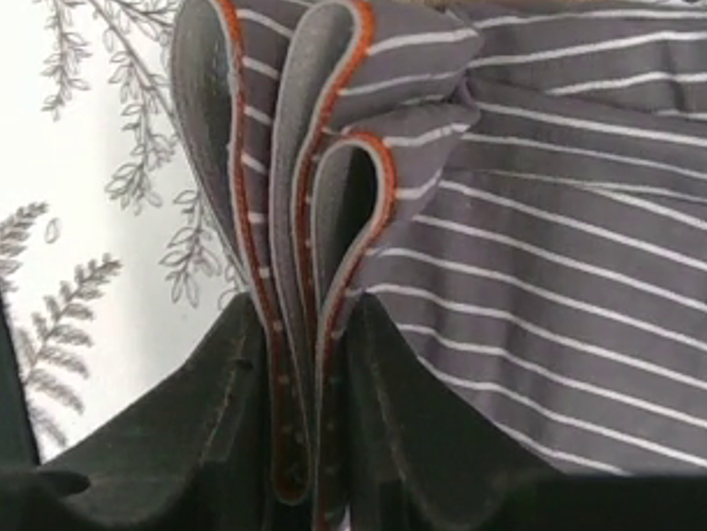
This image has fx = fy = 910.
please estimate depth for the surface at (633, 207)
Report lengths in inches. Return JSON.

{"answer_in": 6.1}

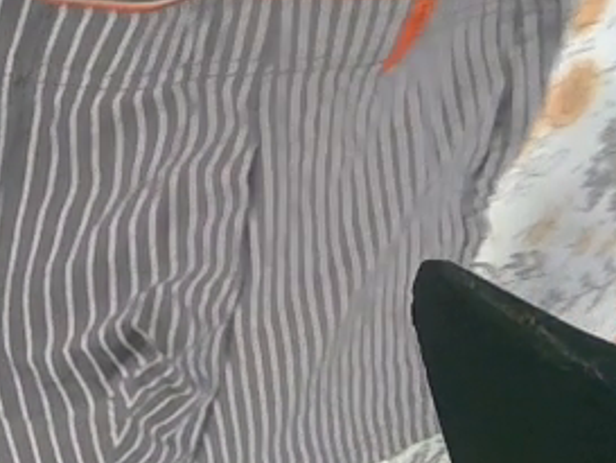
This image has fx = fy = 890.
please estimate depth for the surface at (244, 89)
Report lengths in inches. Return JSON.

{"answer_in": 10.2}

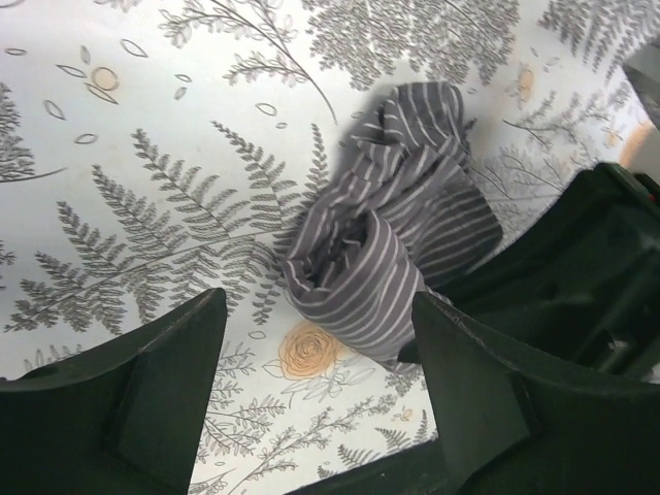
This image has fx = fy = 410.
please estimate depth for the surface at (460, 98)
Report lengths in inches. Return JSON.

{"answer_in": 7.9}

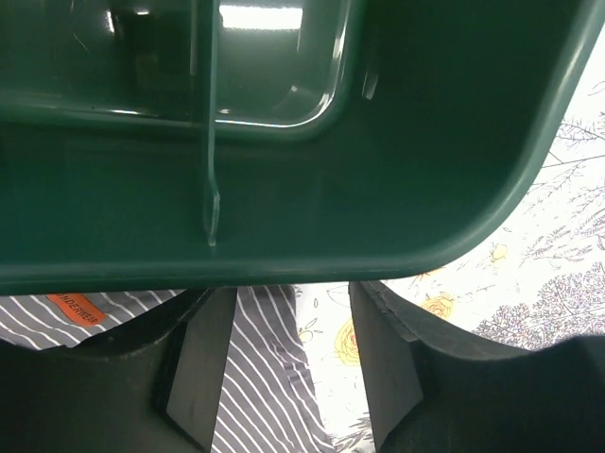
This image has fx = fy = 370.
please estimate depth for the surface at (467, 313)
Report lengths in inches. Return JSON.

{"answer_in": 8.8}

